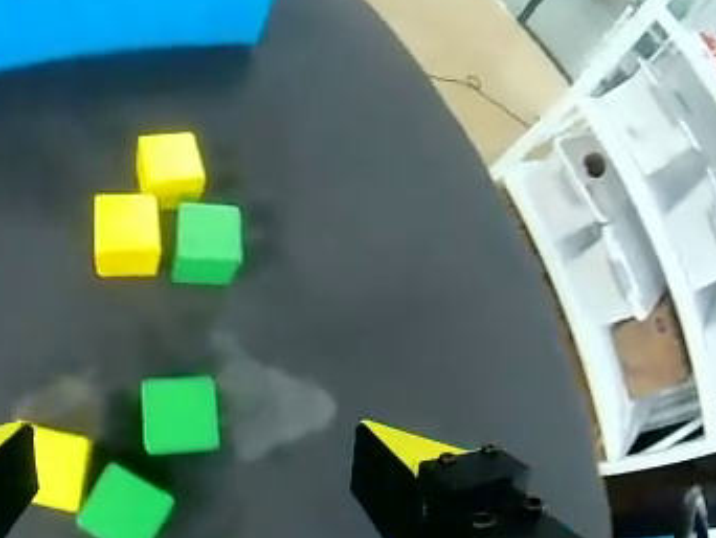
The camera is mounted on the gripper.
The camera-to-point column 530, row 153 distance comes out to 57.3 in.
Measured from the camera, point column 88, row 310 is 7.1 in away.
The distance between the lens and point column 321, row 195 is 10.6 in.
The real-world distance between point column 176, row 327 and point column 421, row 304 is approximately 5.7 in.
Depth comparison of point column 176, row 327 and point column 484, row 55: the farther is point column 484, row 55.
